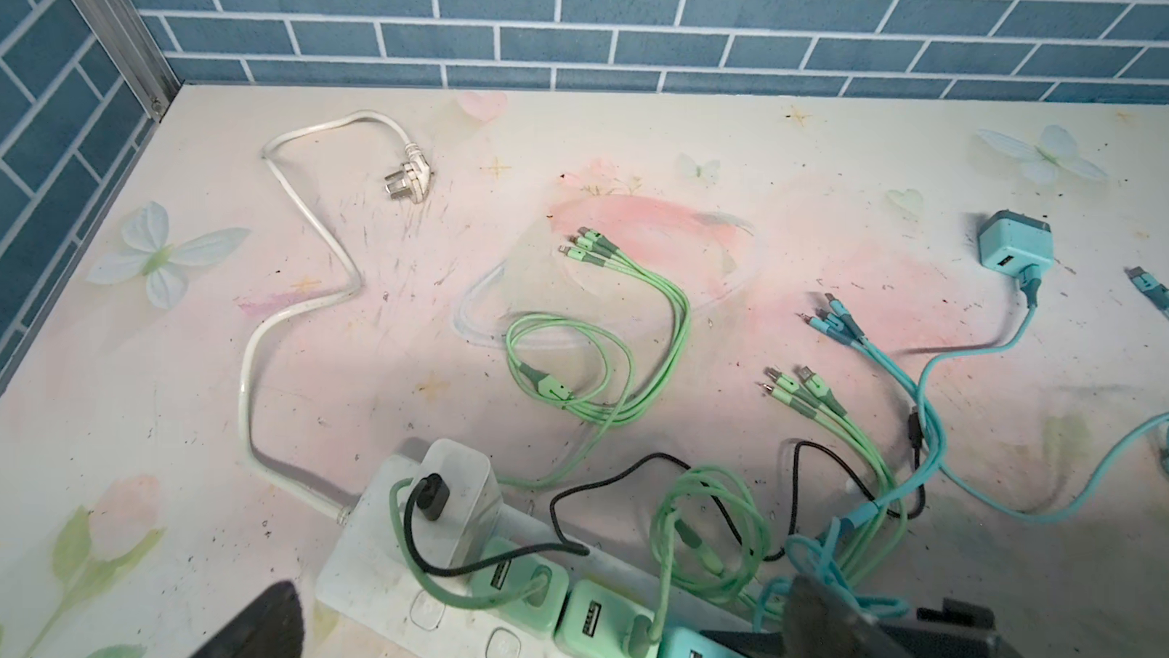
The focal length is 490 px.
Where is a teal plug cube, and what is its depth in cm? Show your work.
Position in the image: (1015, 238)
Edge pixels: (1007, 274), (1026, 217)
Apparent span = √((1026 − 1007)² + (274 − 217)²) = 60 px
Real span ≈ 4.9 cm
Distance = focal length × real span / apparent span = 490 × 4.9 / 60 = 40.0 cm
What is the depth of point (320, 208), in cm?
43.1
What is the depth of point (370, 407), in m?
0.336
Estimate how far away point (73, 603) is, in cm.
27.1
